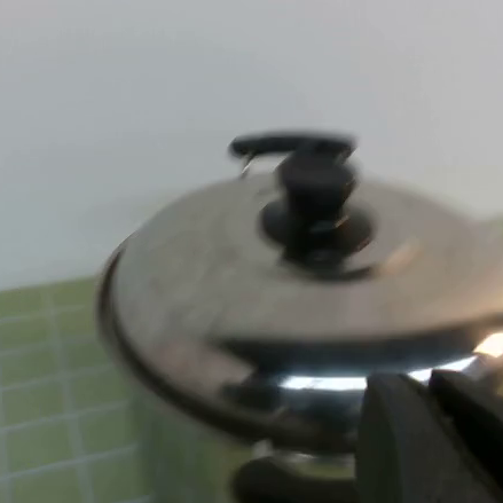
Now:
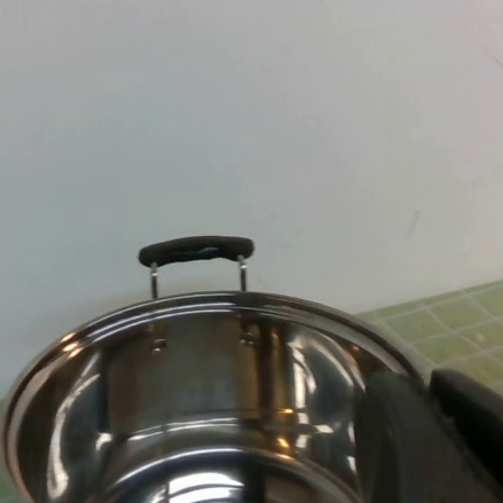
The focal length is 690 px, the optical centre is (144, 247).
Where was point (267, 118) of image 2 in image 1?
out of view
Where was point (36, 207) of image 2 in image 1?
[130, 85]
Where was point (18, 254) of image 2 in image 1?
[109, 134]
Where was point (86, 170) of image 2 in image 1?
[185, 47]
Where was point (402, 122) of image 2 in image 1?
out of view
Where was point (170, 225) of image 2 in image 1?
[267, 112]
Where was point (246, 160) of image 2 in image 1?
[357, 45]
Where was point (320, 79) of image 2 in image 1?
out of view
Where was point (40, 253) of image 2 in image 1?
[131, 134]
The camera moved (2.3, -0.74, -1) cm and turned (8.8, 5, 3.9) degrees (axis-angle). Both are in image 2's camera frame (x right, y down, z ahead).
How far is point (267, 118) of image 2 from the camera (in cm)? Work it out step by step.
In image 1: out of view, so can't triangulate
Estimated depth: about 57.3 cm
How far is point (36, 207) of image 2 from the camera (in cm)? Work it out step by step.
In image 1: (130, 85)
Lens distortion: small
Corrected for the turn = (130, 85) rotated by (-8.8, -5, -3.9) degrees = (63, 196)
Parallax in x = 63 - 36 = 27 px
Pixels from centre = 63 - 144 = -81 px
Depth = (focal length * move right - pixels from centre * move ahead) / parallax = (690 * 2.3 - (-81) * (-1)) / 27 = (1587 - 81) / 27 = 1506 / 27 = 55.8 cm
